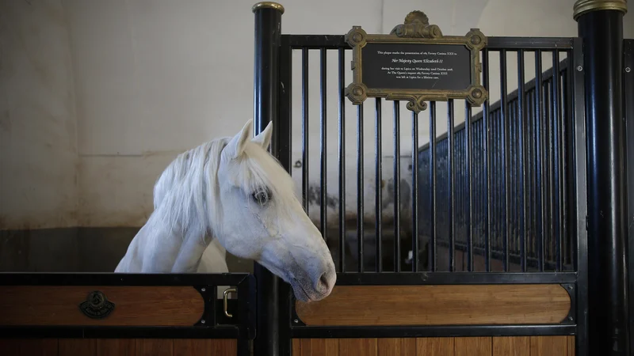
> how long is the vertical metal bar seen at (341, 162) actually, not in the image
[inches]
It's about 33.6 in long.
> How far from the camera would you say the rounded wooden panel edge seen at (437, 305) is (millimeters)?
About 2066 mm.
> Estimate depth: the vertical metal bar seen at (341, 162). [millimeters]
2140 mm, roughly.
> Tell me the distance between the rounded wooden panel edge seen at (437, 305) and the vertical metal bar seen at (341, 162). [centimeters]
64.1 cm
